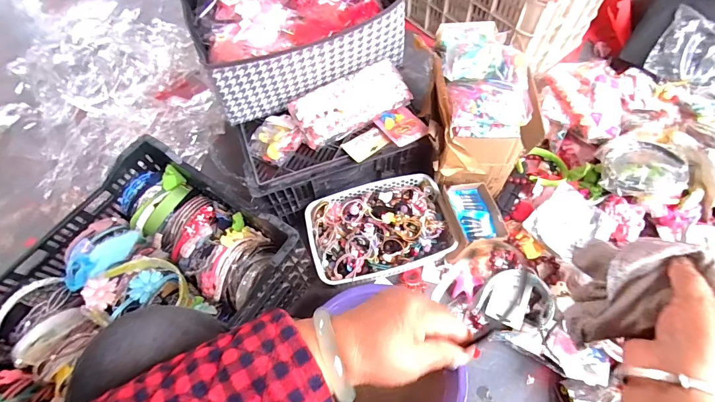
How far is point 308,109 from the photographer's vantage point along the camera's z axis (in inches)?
28.01

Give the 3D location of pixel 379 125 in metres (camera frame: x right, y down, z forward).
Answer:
(0.047, -0.161, 0.781)

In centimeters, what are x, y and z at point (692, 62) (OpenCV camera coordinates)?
(86.6, -35.8, 95.2)

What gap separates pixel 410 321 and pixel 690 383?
18.5 cm

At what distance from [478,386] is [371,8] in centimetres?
76.1

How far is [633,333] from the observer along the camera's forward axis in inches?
11.84

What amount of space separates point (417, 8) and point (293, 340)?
3.823 ft

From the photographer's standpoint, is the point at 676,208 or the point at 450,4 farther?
the point at 450,4

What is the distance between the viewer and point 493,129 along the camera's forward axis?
2.268ft

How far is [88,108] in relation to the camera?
3.312 feet

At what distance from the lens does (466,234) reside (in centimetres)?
73.0

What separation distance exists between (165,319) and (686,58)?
129.5cm

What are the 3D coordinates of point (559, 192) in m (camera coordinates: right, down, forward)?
(0.449, -0.018, 0.818)

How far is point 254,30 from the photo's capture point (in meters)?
0.675

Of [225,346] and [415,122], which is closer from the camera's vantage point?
[225,346]

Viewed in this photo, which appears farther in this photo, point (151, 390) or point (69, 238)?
point (69, 238)

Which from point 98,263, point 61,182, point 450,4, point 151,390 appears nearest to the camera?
point 151,390

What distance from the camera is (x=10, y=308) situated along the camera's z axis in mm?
662

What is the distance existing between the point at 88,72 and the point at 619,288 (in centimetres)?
124.5

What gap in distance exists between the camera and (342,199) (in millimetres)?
815

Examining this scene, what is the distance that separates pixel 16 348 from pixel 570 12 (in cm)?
137.1

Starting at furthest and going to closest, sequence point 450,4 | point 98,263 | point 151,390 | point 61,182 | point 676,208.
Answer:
point 450,4, point 61,182, point 676,208, point 98,263, point 151,390

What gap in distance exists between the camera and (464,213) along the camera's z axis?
75.6cm
